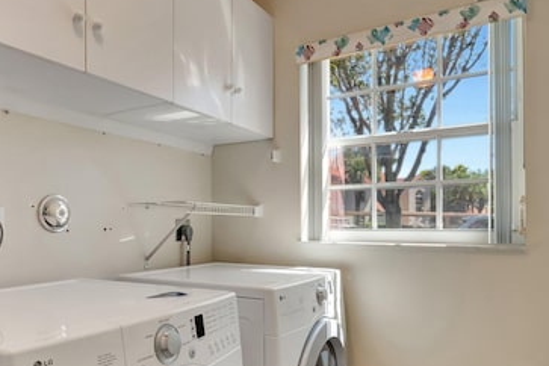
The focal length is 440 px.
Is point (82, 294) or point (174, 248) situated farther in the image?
point (174, 248)

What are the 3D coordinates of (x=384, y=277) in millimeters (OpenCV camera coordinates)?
(509, 448, 2079)

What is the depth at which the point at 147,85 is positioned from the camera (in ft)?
5.15

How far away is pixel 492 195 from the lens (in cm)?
197

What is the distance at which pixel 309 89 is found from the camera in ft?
7.97

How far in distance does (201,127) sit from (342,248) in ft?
2.96

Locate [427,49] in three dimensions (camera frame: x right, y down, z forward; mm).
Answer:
(712, -621, 2234)

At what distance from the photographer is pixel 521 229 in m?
1.87

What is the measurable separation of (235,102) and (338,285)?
38.3 inches

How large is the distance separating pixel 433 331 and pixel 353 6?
1589 millimetres

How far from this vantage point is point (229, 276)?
1.82 meters

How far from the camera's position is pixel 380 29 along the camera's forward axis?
2.18 meters

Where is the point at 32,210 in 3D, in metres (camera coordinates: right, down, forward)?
(-0.90, 0.10, 1.57)

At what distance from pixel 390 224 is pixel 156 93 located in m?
1.29

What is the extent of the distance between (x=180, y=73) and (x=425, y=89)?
1184 millimetres

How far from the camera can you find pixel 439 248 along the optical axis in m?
1.99

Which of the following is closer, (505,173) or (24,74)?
(24,74)

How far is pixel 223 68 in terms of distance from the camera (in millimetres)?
2015

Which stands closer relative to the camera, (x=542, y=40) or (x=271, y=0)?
(x=542, y=40)

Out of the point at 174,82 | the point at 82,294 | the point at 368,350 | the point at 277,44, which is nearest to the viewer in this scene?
the point at 82,294

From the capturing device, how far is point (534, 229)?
1840mm

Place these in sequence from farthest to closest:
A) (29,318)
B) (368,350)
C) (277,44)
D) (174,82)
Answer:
1. (277,44)
2. (368,350)
3. (174,82)
4. (29,318)

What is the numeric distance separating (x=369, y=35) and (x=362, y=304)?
1.27m
